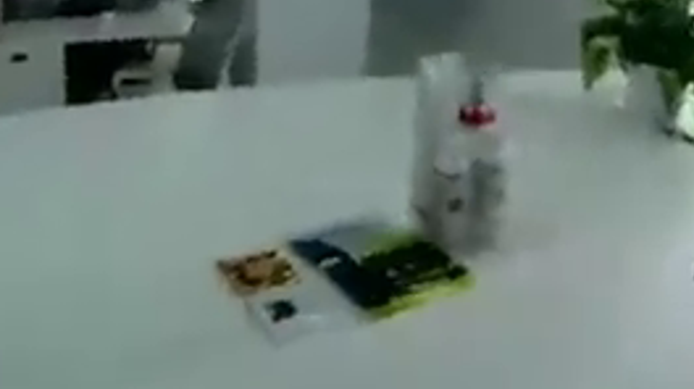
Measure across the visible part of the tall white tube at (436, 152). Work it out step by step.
Physical size ≈ 17.0 cm
Edges: (432, 235), (442, 54)
Apparent size = √((442 - 432)² + (235 - 54)²) = 181 px
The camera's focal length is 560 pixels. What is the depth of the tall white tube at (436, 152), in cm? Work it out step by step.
Depth = focal length · physical size / apparent size = 560 · 17.0 / 181 = 52.6 cm
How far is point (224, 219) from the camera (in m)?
0.557
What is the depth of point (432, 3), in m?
3.670
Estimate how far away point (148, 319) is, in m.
0.378
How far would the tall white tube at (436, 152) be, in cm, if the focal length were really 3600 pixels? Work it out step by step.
Depth = focal length · physical size / apparent size = 3600 · 17.0 / 181 = 338.1 cm
